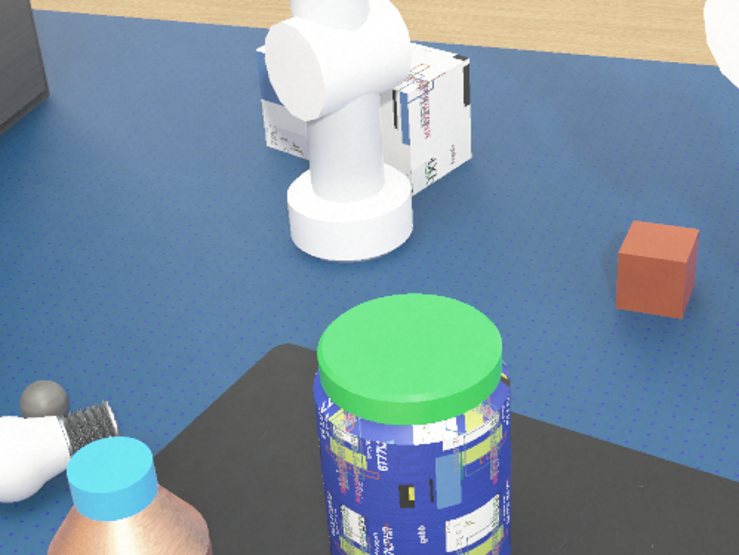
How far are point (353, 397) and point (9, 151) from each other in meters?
0.55

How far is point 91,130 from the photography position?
38.94 inches

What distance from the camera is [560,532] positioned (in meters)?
0.60

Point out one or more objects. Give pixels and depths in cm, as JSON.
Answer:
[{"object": "bulb", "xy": [31, 450], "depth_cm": 61.9}, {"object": "jar", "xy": [415, 450], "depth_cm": 50.6}, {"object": "cube", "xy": [656, 268], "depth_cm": 72.3}]

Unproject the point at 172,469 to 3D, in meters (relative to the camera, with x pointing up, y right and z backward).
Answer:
(-0.096, -0.098, -0.650)

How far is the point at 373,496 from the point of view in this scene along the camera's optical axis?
52.3cm

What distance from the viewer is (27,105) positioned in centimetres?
102.3

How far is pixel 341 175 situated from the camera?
788 mm

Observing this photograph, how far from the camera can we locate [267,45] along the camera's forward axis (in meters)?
0.77

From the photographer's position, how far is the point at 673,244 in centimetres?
73.1

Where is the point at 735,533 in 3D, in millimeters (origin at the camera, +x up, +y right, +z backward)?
(-114, 163, -590)

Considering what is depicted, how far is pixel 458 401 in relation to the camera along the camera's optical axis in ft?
1.65

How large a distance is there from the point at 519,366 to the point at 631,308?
0.08 meters
